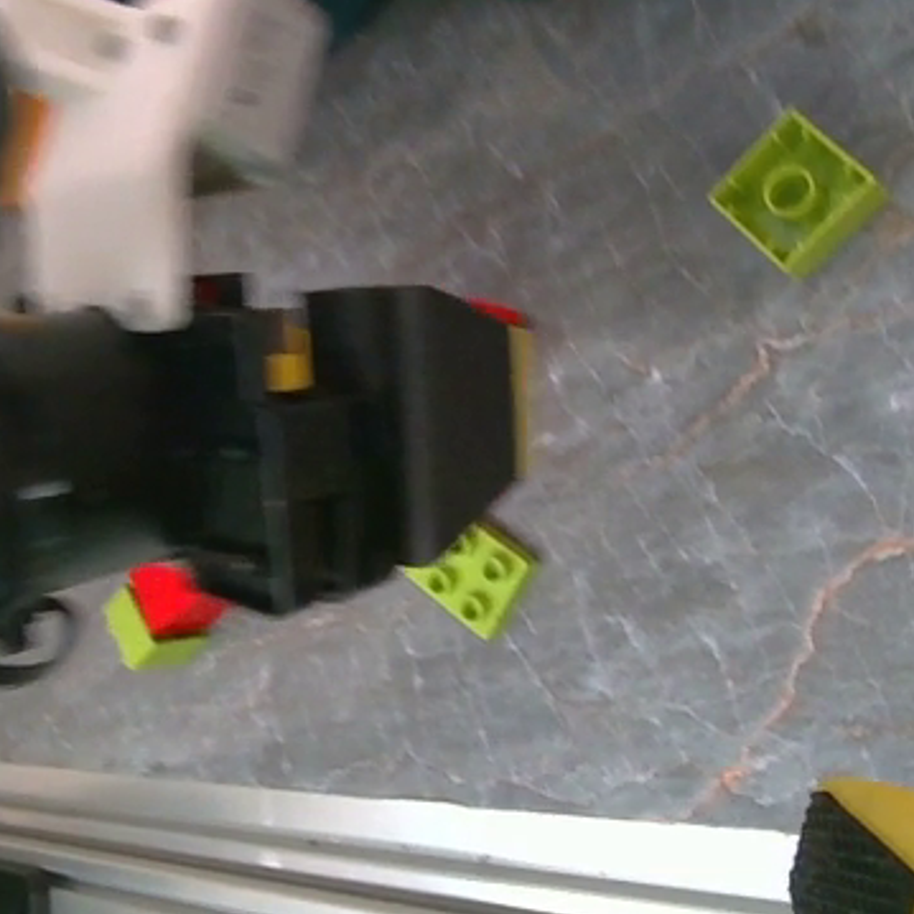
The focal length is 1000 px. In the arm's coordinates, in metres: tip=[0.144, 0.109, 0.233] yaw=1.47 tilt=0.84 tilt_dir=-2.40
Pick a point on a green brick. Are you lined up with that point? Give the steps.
Green brick: at (798, 194)
Spot straight below the gripper: (907, 619)
Gap right in the picture ≈ -0.019 m
Gap up in the picture ≈ 0.116 m
Picture right, in the arm's axes = (cos(yaw), sin(yaw)) = (cos(1.47), sin(1.47)) = (0.101, 0.995)
Picture up, in the arm's axes = (-sin(yaw), cos(yaw)) = (-0.995, 0.101)
Move = gap right · picture right + gap up · picture up = -0.019 · (0.101, 0.995) + 0.116 · (-0.995, 0.101) = (-0.117, -0.007) m
Goal = tip + move = (0.144, 0.109) + (-0.117, -0.007) = (0.027, 0.102) m
Distance to move = √((-0.117)² + (-0.007)²) = 0.117 m
Lined up (within 0.02 m)? 0.117 ≥ 0.02, so no
